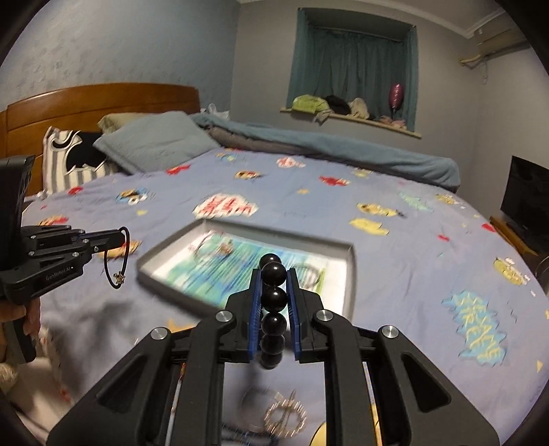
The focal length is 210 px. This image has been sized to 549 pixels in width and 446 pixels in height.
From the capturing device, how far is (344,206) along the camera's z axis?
587 mm

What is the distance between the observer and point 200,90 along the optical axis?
1710 mm

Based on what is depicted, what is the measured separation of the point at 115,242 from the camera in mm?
176

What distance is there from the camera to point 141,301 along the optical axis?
0.783 feet

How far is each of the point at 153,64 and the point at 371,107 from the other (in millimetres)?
2573

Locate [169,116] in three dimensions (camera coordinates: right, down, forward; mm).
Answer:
(-645, -682, 1088)

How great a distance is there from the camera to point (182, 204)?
533 mm

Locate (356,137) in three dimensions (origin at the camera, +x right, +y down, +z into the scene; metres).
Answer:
(0.932, -0.963, 2.062)

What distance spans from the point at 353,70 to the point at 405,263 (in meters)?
2.929

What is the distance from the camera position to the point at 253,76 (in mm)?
2078

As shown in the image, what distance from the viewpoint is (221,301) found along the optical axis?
26.2 centimetres

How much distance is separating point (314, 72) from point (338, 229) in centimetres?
268.5

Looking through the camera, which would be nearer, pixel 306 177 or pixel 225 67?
pixel 306 177

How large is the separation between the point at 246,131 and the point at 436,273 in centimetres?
129.1

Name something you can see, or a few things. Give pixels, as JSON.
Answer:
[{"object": "wooden headboard", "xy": [100, 103]}, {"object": "black bead bracelet", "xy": [273, 298]}, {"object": "shallow grey tray", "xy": [350, 261]}, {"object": "thin black cord bracelet", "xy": [118, 264]}, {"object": "ring", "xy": [284, 416]}]

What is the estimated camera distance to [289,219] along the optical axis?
493 millimetres

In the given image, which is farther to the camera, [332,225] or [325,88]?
[325,88]

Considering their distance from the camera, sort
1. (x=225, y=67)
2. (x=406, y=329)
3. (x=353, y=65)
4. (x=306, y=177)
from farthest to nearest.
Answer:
(x=353, y=65) → (x=225, y=67) → (x=306, y=177) → (x=406, y=329)
